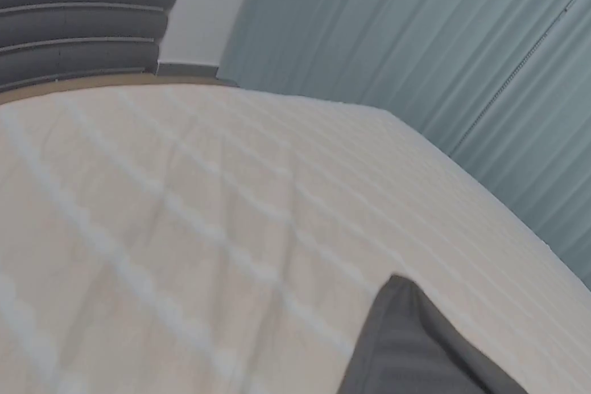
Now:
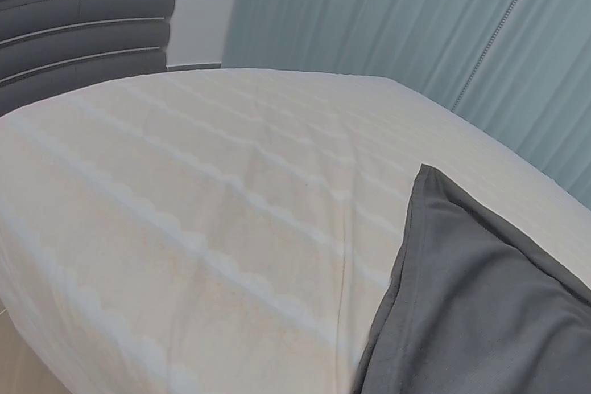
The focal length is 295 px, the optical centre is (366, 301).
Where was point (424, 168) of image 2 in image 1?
[394, 281]
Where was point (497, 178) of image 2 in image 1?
[491, 262]
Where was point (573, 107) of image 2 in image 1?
[579, 167]
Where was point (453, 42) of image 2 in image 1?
[463, 80]
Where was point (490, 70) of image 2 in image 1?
[498, 115]
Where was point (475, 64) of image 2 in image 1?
[483, 106]
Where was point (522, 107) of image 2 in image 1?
[526, 160]
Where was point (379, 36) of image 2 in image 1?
[385, 61]
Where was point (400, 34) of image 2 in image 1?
[408, 62]
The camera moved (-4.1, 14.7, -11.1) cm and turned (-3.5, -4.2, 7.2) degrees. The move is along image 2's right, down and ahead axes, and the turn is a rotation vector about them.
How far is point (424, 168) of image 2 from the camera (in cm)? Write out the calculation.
In image 1: (394, 281)
Lens distortion: too large to triangulate
Depth by eye ≈ 40.1 cm
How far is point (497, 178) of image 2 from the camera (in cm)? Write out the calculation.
In image 1: (491, 262)
Lens distortion: too large to triangulate
Depth by eye ≈ 62.0 cm
